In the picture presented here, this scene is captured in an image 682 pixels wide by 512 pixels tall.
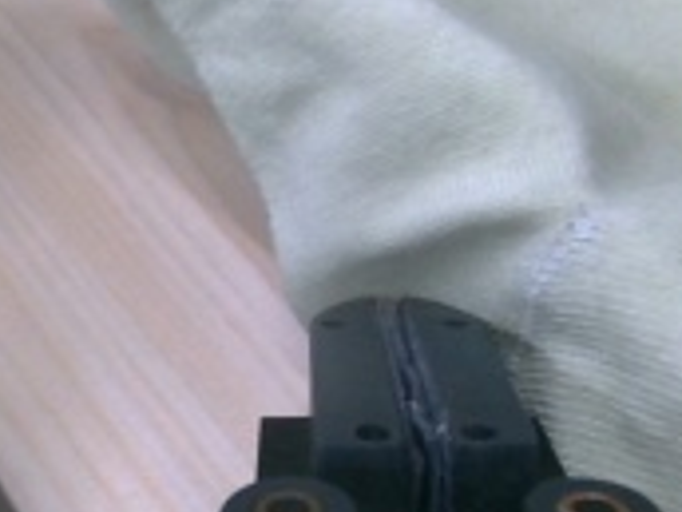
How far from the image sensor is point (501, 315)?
0.091 metres

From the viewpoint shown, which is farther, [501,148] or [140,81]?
[140,81]

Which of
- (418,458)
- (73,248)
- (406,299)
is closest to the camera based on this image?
(418,458)

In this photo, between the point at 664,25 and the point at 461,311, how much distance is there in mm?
65

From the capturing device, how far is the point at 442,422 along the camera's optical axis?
0.076m

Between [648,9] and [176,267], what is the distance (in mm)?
86

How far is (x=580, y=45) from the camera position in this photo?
13.6cm

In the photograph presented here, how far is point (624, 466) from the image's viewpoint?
8.0 cm

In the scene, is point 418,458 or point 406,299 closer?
point 418,458

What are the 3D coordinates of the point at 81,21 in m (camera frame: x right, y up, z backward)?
(-0.058, 0.052, -0.194)

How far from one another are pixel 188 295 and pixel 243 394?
23 mm

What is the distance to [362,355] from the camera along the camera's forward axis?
89 mm

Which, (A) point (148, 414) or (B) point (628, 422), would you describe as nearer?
(B) point (628, 422)

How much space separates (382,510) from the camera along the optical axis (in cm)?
7.4

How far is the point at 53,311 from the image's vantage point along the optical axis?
0.519ft

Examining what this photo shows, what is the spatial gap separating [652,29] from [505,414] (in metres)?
0.080

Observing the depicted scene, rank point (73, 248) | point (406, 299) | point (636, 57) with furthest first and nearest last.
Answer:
1. point (73, 248)
2. point (636, 57)
3. point (406, 299)

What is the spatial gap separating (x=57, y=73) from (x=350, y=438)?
0.468ft

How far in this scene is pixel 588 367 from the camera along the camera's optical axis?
0.083 metres

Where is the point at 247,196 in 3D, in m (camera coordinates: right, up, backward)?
(-0.016, 0.010, -0.151)

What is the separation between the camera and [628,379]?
0.260 ft

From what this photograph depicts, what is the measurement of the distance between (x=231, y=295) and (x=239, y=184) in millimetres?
21

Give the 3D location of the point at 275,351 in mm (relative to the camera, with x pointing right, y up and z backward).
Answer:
(-10, -15, -134)
